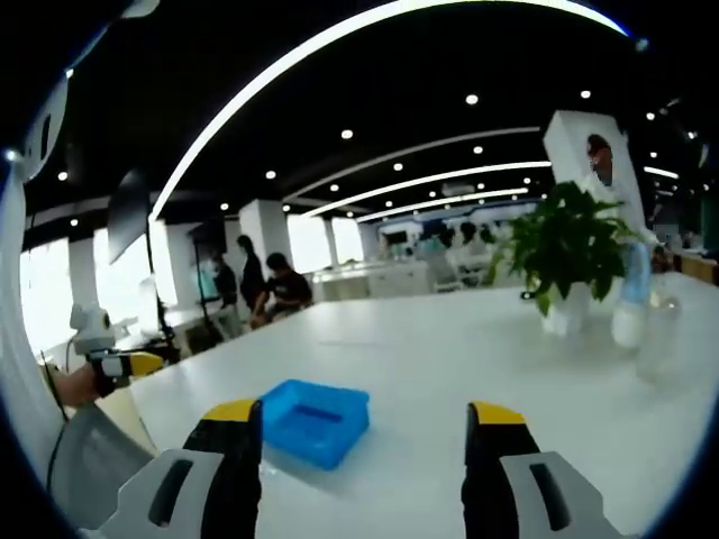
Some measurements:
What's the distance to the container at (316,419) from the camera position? 0.34 m
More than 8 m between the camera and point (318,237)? No
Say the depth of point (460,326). 0.65 m
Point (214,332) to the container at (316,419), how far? 2.28 m
